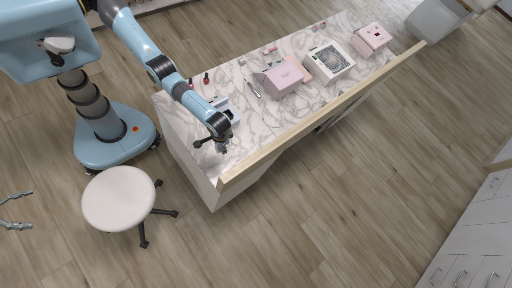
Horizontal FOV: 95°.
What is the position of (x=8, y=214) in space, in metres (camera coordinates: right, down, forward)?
(-1.565, 0.446, 1.483)

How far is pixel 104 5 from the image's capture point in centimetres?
80.5

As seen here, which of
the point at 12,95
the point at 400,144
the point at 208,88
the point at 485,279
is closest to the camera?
the point at 208,88

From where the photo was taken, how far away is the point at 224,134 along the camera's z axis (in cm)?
87.5

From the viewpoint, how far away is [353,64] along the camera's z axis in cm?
147.9

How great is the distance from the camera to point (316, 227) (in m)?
1.884

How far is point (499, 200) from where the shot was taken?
1.960 metres

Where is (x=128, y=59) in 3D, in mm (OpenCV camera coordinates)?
(-1150, -762, 2114)

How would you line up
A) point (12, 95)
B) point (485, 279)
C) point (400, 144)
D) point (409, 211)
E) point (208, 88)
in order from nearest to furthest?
point (208, 88), point (485, 279), point (12, 95), point (409, 211), point (400, 144)

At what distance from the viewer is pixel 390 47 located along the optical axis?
303.2cm

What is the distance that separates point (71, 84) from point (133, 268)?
116.6 centimetres

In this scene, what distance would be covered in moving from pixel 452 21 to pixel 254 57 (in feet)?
9.847

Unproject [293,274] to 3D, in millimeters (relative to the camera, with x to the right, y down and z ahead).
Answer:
(273, 951, 1709)

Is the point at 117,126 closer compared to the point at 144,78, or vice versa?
the point at 117,126

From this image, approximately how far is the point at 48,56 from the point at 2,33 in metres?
0.167

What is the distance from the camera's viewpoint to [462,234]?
1.909 metres

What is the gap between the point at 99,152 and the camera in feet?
4.925

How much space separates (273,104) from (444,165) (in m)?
2.212

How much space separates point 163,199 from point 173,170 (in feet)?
0.745

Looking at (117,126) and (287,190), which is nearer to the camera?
(117,126)

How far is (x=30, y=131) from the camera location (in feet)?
5.581

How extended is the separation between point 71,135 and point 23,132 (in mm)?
303

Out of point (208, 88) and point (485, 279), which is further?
point (485, 279)
